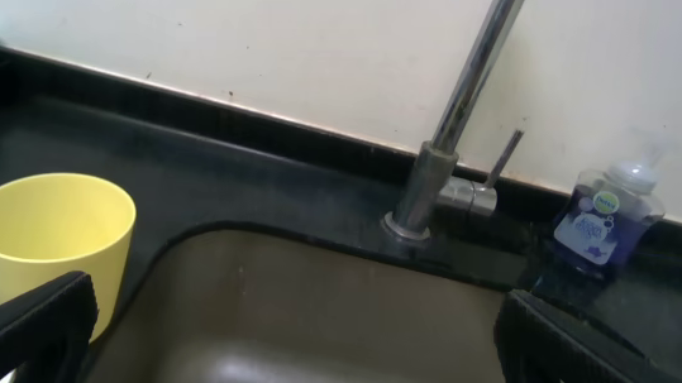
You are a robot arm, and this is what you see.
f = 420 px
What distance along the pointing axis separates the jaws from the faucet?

10.1 inches

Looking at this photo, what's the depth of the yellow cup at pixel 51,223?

10.4 inches

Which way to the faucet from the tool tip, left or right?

Right

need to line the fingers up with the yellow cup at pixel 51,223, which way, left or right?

Left

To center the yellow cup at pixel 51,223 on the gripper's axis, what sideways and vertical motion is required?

6.3 inches left, 3.4 inches down

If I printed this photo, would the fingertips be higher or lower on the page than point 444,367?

Higher

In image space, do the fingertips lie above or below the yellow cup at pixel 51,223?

Below

